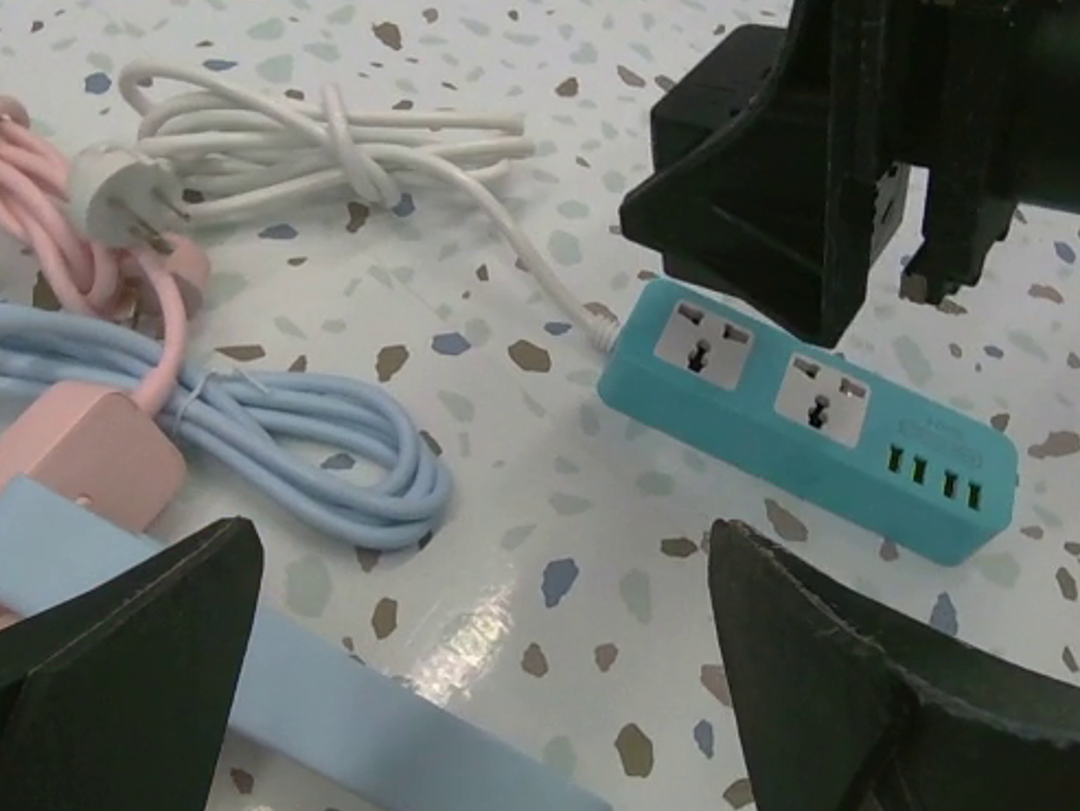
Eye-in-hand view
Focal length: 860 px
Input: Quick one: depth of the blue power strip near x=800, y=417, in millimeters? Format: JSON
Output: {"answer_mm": 320}
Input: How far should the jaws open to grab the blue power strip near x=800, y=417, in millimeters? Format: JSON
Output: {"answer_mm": 57}
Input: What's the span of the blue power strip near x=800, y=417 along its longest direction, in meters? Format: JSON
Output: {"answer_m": 0.158}
